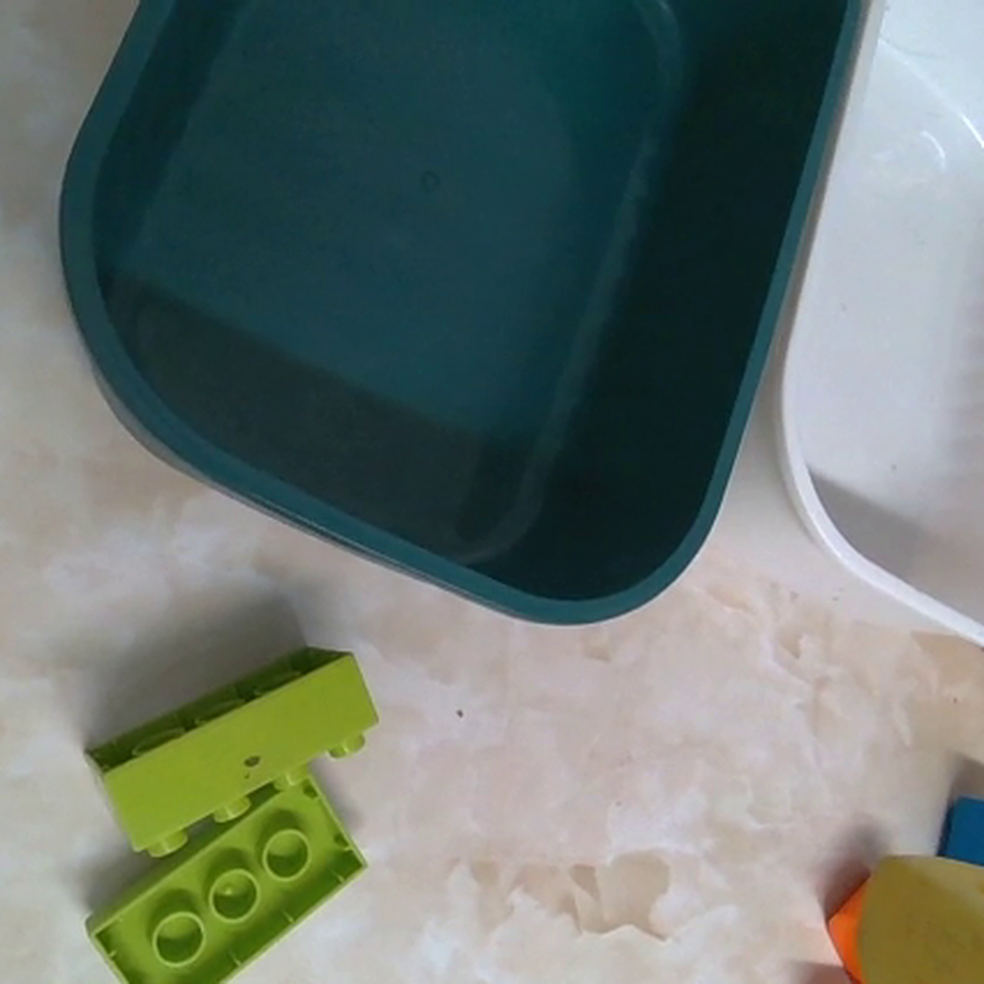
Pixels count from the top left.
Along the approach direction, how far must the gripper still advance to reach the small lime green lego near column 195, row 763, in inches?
3.6 inches along the approach axis.
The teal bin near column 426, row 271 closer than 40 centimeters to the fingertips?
Yes
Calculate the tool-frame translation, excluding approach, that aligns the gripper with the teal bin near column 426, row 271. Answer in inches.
It's 0.2 inches right and 1.3 inches up in the gripper's frame.
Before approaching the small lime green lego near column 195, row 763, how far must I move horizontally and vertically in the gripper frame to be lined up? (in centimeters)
Go 4.8 centimeters left and 5.7 centimeters down.
